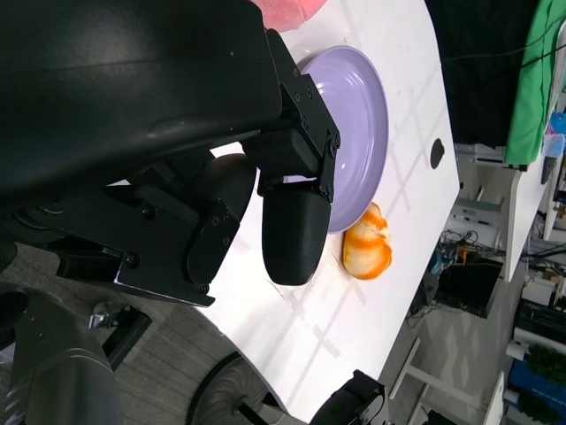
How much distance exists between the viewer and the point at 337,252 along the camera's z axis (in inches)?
18.72

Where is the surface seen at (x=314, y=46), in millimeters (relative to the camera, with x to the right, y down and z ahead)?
(28, -173, 365)

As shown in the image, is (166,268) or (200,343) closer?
(166,268)

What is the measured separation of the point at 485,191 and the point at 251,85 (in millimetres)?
3779

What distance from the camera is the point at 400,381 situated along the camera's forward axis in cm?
282.7

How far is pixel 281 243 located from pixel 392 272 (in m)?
0.553

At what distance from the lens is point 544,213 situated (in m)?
2.598

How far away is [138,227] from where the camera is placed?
0.282 ft

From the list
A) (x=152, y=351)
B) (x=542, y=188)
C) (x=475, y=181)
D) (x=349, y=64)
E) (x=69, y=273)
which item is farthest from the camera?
(x=475, y=181)

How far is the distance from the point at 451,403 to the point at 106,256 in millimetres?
4321

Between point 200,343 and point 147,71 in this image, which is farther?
point 200,343

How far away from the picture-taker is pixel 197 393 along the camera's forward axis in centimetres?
134.0

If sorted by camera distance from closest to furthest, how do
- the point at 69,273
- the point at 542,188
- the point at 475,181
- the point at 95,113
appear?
the point at 95,113 → the point at 69,273 → the point at 542,188 → the point at 475,181

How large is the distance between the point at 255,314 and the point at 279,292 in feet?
0.132

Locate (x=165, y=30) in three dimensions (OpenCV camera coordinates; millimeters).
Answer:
(-24, -36, 69)

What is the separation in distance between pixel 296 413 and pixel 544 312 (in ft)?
19.834

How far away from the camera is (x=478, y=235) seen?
8.100 ft

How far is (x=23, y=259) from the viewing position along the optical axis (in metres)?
0.862

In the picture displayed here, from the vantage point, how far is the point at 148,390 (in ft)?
3.857

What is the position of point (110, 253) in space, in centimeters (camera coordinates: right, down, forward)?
(-4.1, 1.0, 8.2)

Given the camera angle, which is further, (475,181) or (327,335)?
(475,181)

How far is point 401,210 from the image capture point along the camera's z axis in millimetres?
609

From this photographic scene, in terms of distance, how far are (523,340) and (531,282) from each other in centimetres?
88.6
